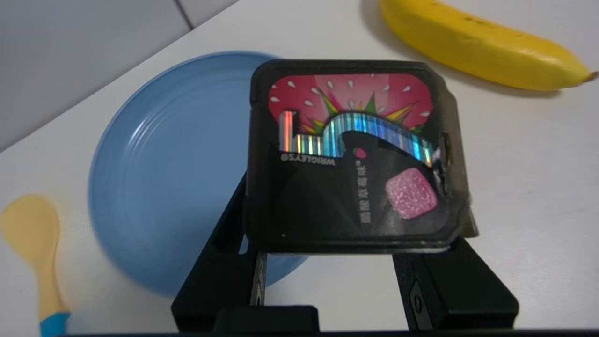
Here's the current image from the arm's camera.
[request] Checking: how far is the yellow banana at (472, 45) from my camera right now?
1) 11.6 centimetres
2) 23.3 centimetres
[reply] 2)
